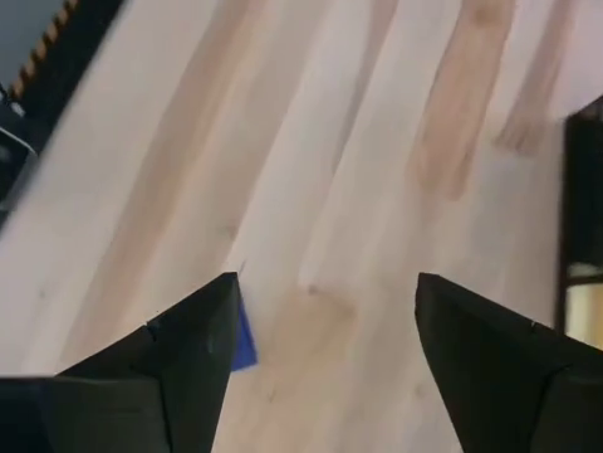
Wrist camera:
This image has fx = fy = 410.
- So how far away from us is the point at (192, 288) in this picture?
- approx. 255 millimetres
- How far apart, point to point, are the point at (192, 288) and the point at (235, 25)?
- approx. 191 millimetres
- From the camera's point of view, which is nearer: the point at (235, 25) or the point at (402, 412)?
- the point at (402, 412)
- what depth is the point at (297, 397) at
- approx. 248 millimetres
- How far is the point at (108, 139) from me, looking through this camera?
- approx. 275 millimetres
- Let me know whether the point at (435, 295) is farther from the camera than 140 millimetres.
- no
